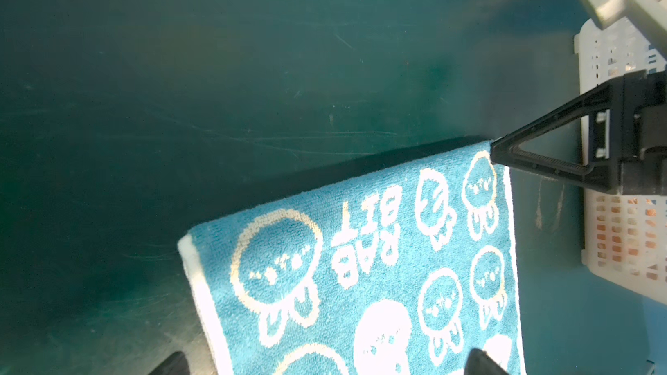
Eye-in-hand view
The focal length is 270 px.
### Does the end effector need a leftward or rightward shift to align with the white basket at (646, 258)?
right

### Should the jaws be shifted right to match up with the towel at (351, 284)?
yes

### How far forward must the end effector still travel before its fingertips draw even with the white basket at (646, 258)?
15.1 cm

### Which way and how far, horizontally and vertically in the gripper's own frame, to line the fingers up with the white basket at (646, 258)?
32.2 cm right, 9.2 cm down

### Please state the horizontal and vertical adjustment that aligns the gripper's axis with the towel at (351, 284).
1.6 cm right, 3.5 cm down

